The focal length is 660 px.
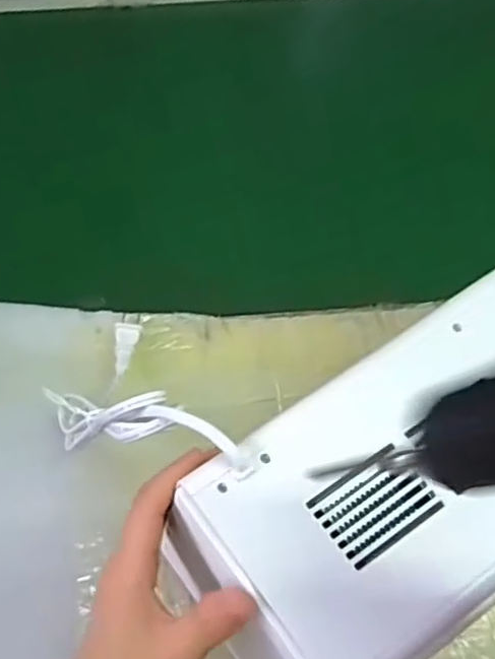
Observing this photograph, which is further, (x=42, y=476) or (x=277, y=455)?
(x=42, y=476)

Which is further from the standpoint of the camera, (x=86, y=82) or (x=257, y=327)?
(x=86, y=82)

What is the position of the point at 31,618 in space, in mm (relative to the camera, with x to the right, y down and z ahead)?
(-175, 234, 485)

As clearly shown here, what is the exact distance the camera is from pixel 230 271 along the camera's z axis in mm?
848

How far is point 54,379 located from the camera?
1.813 feet

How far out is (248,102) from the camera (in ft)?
2.675

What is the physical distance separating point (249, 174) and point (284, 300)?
6.17 inches

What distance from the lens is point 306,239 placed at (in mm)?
834

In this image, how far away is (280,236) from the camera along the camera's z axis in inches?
32.98

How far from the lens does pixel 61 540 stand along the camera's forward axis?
1.704 ft

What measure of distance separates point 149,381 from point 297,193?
0.358 m

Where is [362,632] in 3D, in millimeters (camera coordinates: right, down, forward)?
(53, 144, 307)

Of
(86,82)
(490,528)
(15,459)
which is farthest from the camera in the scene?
(86,82)

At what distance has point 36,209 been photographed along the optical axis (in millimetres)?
794

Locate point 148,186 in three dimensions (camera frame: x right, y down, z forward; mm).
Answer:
(-128, -172, 833)

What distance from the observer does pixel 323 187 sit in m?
0.821

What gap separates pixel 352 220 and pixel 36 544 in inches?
20.44

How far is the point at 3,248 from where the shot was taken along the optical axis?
0.778 metres

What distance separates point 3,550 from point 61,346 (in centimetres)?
18.1

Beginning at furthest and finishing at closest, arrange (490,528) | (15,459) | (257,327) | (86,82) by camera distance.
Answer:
(86,82)
(257,327)
(15,459)
(490,528)

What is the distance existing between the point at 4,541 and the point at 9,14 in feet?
1.907

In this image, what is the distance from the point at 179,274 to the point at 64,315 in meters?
0.292
